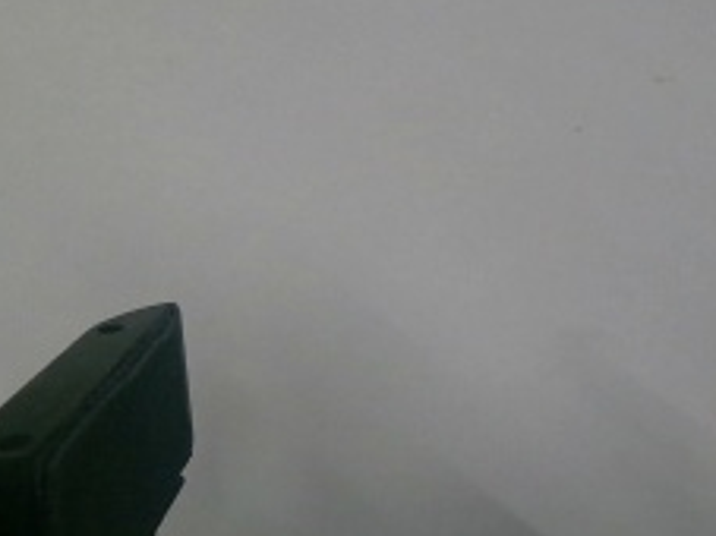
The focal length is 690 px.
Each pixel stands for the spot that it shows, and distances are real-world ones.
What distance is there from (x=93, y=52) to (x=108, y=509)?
15.0 centimetres

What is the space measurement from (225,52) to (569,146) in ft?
0.323

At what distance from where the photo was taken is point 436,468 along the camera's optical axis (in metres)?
0.125

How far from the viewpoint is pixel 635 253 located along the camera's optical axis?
0.164 meters

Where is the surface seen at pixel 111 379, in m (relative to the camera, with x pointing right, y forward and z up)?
(-0.026, 0.073, -0.012)

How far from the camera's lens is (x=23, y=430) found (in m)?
0.063

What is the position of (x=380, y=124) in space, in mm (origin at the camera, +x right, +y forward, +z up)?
(6, 182, 38)

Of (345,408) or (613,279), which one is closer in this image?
(345,408)

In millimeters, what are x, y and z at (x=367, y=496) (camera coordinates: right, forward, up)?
(2, 121, -41)

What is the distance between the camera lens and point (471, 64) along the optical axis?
0.204 m

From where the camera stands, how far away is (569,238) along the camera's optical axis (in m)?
0.165

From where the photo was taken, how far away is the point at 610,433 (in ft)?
0.436

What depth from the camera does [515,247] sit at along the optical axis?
161mm

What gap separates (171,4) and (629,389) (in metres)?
0.164

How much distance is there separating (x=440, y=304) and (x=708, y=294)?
0.066 m

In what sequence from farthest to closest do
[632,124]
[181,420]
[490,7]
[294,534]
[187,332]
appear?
[490,7] > [632,124] > [187,332] > [294,534] > [181,420]

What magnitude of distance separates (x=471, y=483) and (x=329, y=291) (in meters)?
0.050

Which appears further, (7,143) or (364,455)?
(7,143)

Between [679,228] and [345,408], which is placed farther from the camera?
[679,228]

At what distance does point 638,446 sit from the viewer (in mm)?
132

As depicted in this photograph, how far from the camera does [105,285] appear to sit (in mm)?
143

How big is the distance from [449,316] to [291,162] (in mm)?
56

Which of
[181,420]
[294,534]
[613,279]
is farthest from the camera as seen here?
[613,279]
